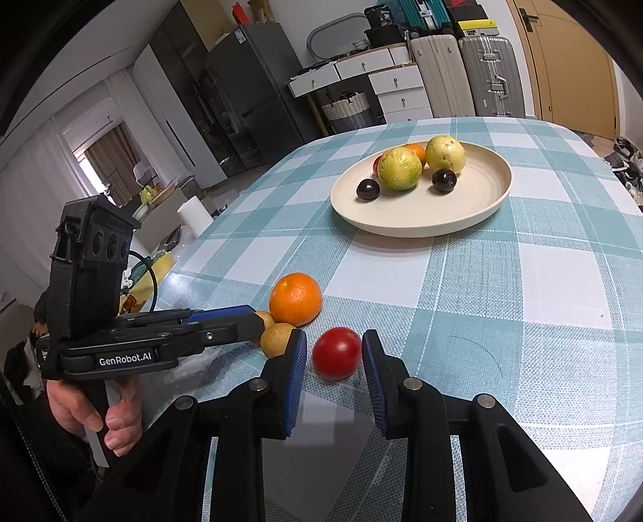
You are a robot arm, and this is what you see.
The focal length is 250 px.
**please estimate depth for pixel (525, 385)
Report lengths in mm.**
94 millimeters

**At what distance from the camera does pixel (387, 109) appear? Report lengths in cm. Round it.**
138 centimeters

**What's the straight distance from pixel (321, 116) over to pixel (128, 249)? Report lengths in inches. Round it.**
81 inches

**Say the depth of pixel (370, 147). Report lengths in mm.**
411 millimeters

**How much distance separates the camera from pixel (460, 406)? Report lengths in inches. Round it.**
3 inches

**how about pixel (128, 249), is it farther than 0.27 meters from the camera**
no

